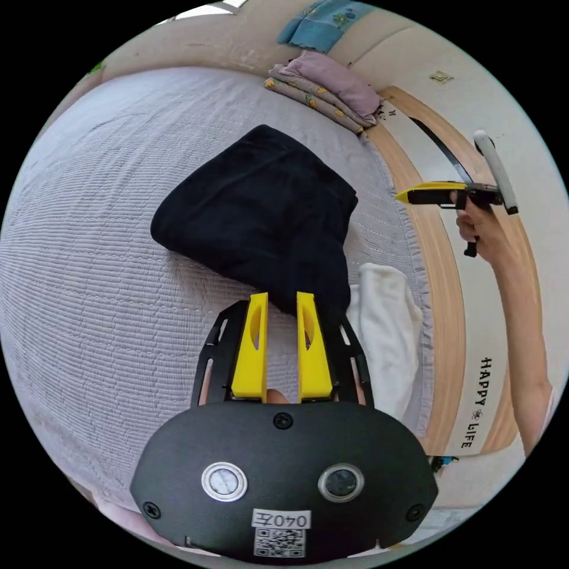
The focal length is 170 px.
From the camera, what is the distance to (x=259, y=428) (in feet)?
0.141
